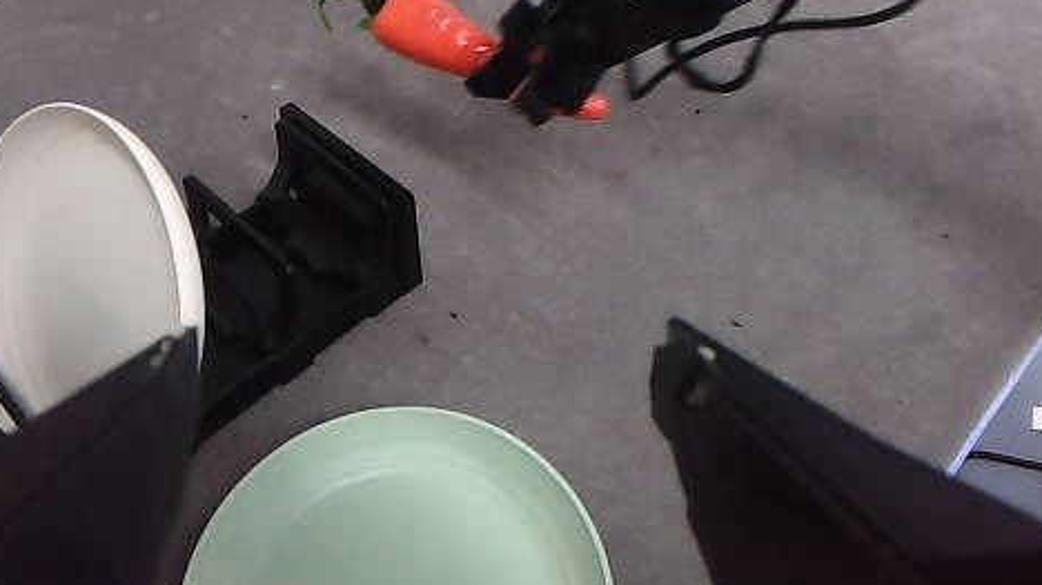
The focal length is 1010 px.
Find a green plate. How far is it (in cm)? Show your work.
Position in the image: (401, 546)
Opposite edges: (199, 546), (600, 546)
Span in pixels = 600 - 199 = 401 px
Real span ≈ 19.4 cm
Depth = focal length · real span / span in pixels = 1010 · 19.4 / 401 = 48.9 cm
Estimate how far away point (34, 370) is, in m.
0.552
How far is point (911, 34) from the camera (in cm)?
75.9
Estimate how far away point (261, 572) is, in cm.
49.5
